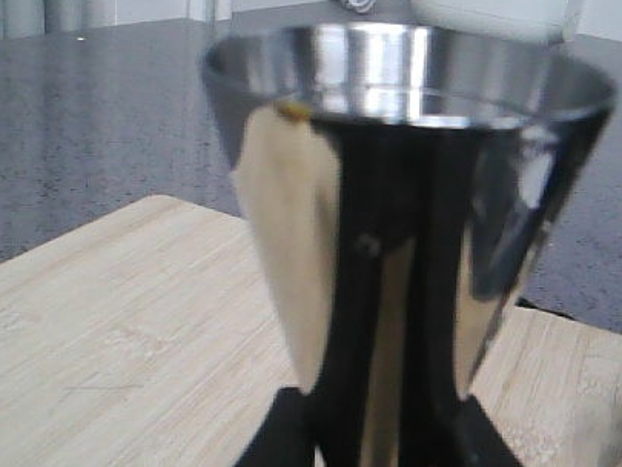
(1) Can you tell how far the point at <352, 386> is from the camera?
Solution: Its depth is about 9.1 centimeters.
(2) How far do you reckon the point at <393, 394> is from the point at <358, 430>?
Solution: Estimated: 0.6 centimeters.
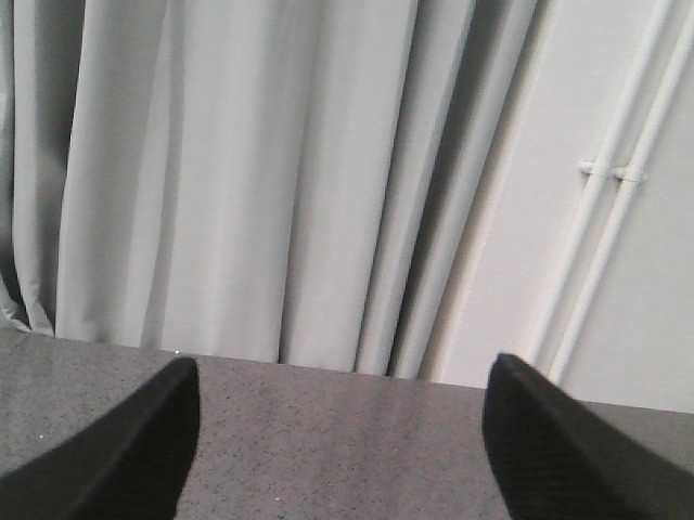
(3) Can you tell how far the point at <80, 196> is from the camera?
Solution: Its depth is about 63.6 centimeters.
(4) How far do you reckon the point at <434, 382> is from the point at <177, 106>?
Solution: Estimated: 52.0 centimeters.
